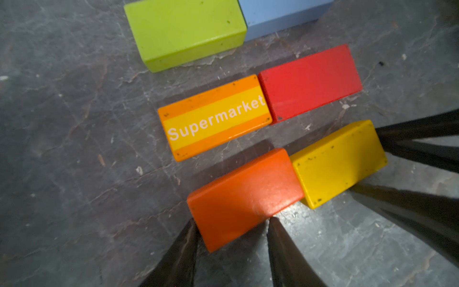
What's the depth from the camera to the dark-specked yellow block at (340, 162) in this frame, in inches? Around 3.8 inches
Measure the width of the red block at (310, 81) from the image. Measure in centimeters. Around 2.9 centimeters
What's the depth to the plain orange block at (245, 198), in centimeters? Around 8.7 centimeters
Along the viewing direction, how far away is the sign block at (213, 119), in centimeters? Around 8.7 centimeters
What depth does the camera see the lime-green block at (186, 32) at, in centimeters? Around 8.8 centimeters
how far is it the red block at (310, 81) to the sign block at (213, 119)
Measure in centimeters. Around 6.2 centimeters
